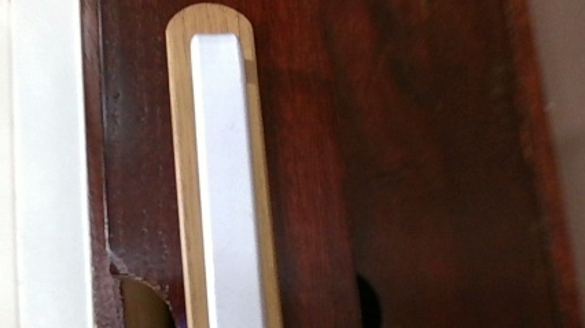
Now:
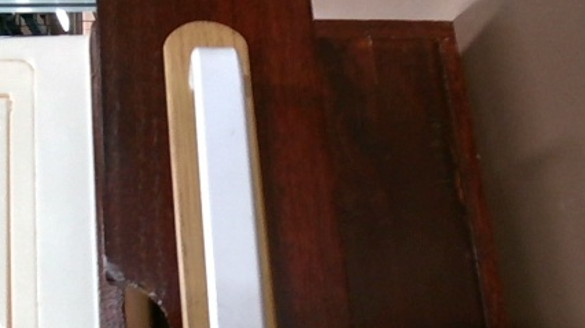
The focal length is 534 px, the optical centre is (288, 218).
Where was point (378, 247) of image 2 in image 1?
[427, 216]
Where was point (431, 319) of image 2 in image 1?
[491, 302]
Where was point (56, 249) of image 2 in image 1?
[41, 216]
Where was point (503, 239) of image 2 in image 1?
[581, 207]
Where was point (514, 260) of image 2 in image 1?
out of view
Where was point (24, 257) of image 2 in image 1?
[1, 226]
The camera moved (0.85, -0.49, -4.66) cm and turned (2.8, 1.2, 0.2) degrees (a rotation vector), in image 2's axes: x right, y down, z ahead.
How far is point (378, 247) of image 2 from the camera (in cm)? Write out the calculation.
Same point in image 1: (427, 216)
Lens distortion: small
Without the rotation = (427, 216) rotated by (-2.8, -1.2, -0.2) degrees = (415, 242)
Disparity in x = 415 - 378 = 37 px
Pixels from centre = 415 - 288 = 127 px
Depth = (focal length · move right - pixels from centre · move ahead) / disparity = (534 · 0.85 - 127 · (-4.66)) / 37 = (453.9 - (-591.82)) / 37 = 1045.72 / 37 = 28.3 cm
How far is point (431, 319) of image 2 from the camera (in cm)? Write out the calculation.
Same point in image 1: (491, 302)
Lens distortion: small
Without the rotation = (491, 302) rotated by (-2.8, -1.2, -0.2) degrees = (480, 328)
Disparity in x = 480 - 431 = 49 px
Pixels from centre = 480 - 288 = 192 px
Depth = (focal length · move right - pixels from centre · move ahead) / disparity = (534 · 0.85 - 192 · (-4.66)) / 49 = (453.9 - (-894.72)) / 49 = 1348.62 / 49 = 27.5 cm
